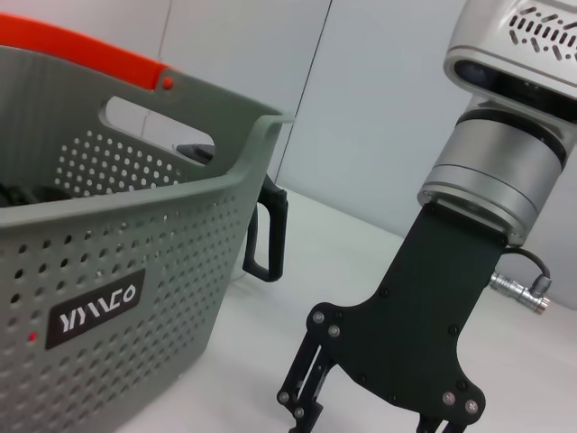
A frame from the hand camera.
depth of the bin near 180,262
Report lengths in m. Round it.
The bin near 180,262 sits about 0.30 metres away.
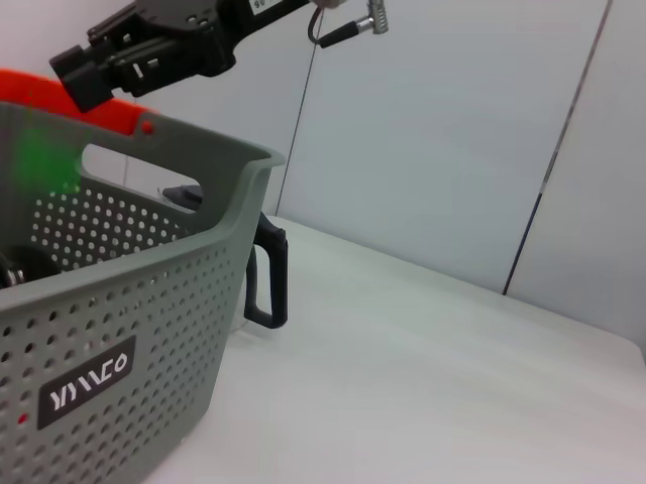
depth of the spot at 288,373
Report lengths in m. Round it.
The spot at 288,373 sits about 0.52 metres away.
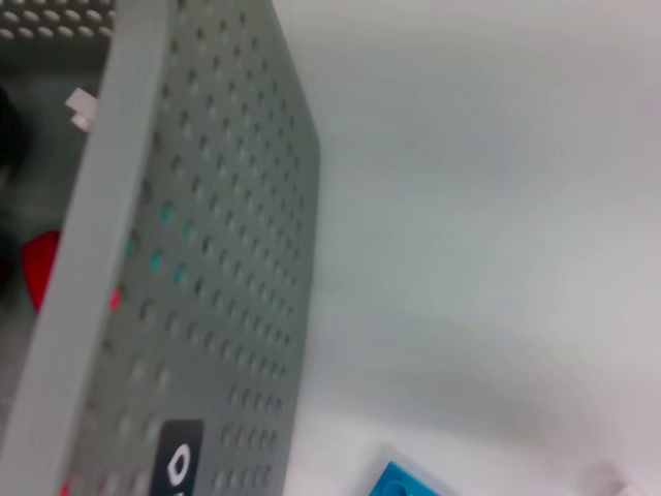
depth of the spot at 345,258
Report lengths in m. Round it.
The spot at 345,258 sits about 0.25 metres away.
